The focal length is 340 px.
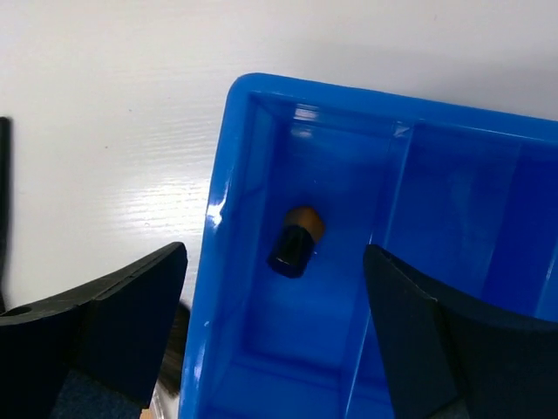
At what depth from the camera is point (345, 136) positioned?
23.6cm

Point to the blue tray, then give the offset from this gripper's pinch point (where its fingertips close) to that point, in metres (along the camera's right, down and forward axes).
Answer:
[222,201], offset (-0.026, -0.022, 0.019)

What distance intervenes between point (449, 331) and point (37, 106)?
0.318m

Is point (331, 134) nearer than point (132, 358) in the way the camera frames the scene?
No

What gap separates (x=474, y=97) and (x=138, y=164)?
24.3cm

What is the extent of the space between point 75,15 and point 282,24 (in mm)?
157

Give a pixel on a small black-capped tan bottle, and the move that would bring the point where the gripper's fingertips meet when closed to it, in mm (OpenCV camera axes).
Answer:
[295, 243], offset (11, 2, 55)

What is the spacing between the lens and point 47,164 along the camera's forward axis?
26.9cm

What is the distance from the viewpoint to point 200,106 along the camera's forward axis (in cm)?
24.8

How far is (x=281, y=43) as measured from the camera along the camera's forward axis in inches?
9.31

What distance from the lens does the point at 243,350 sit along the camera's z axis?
0.254 meters

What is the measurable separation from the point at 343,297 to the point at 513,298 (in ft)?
0.347

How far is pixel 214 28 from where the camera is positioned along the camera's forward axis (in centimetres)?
24.1

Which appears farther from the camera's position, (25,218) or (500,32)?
(25,218)

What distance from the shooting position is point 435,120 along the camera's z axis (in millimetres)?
151

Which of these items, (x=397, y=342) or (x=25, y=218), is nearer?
(x=397, y=342)

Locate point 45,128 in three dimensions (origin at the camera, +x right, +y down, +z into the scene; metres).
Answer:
(-0.189, -0.061, 0.266)

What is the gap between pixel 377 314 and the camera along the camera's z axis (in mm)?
126

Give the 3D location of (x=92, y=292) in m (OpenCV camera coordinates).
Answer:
(-0.051, 0.023, 0.089)
